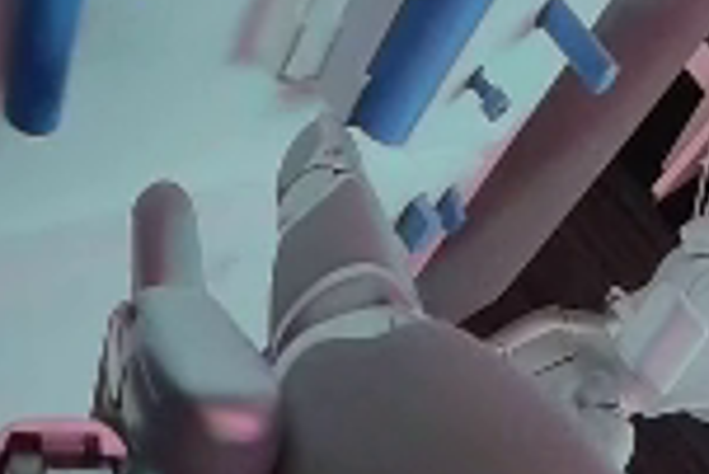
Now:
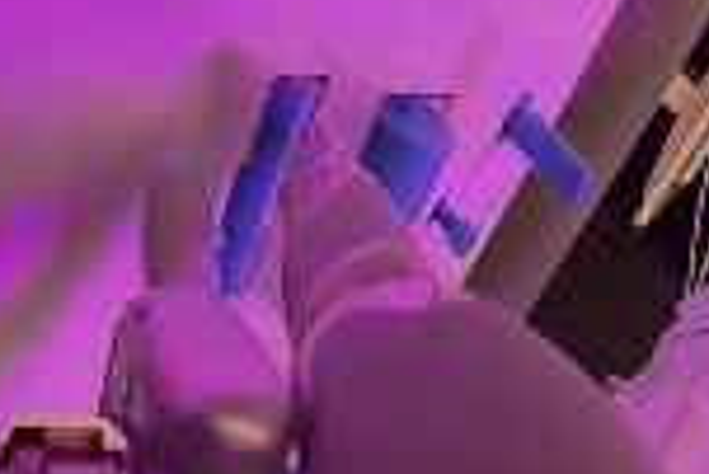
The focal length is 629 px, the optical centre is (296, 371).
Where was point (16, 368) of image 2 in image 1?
[133, 89]
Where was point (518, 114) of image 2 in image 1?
[556, 6]
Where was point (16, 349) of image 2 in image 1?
[137, 70]
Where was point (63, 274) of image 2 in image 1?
[186, 13]
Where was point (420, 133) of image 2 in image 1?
out of view
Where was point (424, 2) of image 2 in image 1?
out of view
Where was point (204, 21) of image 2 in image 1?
out of view
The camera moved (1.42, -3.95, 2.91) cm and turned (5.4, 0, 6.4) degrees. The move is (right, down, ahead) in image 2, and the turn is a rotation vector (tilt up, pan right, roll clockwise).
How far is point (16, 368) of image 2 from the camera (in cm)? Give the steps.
Same point in image 1: (133, 89)
Lens distortion: too large to triangulate
Estimated depth ≈ 13.4 cm
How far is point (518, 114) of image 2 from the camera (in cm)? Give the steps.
Same point in image 1: (556, 6)
Lens distortion: too large to triangulate
Estimated depth ≈ 25.1 cm
